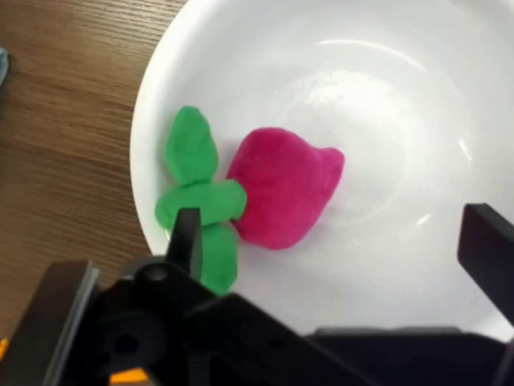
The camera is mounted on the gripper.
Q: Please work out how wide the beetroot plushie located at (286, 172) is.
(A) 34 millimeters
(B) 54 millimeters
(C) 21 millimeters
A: B
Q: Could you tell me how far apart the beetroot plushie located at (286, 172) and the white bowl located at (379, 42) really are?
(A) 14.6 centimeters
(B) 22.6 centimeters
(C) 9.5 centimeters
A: C
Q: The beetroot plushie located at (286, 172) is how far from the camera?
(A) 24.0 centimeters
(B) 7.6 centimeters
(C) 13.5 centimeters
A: A
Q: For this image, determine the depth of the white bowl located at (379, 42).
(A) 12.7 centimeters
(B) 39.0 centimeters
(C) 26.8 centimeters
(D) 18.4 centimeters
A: C
